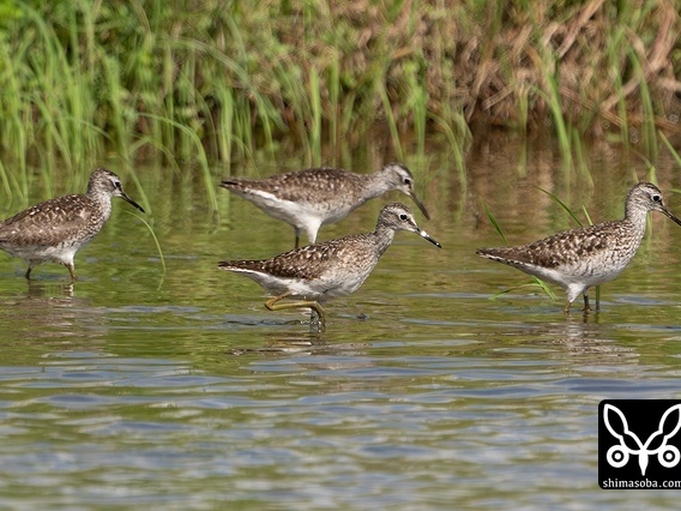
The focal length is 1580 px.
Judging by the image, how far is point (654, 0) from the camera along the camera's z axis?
22995 mm

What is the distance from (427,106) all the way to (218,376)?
1412cm

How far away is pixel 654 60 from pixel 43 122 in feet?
31.2

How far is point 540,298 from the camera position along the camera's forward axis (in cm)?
1392

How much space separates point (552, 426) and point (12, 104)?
34.3ft

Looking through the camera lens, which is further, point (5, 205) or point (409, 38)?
point (409, 38)

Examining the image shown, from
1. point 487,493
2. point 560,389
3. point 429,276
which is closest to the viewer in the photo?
point 487,493

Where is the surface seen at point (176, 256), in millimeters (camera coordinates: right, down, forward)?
(-1616, 6, 15634)

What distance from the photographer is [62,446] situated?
28.4 feet

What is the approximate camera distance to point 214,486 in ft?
26.2

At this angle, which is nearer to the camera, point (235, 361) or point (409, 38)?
point (235, 361)

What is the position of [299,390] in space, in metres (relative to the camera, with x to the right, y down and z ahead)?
(-0.26, 0.85, 10.04)

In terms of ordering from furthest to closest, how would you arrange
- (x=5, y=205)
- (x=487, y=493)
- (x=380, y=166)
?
1. (x=380, y=166)
2. (x=5, y=205)
3. (x=487, y=493)

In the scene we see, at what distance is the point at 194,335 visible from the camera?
11788 mm

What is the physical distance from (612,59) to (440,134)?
3.91m

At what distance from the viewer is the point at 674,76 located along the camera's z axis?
24.3 m

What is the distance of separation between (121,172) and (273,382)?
11550 mm

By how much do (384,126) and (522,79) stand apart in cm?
287

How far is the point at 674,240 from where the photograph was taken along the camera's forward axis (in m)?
16.7

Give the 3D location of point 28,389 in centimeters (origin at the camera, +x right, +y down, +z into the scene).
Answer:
(-196, 84, 994)

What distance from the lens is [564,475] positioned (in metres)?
8.25

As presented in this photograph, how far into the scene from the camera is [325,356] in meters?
11.1

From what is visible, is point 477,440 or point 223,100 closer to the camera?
point 477,440
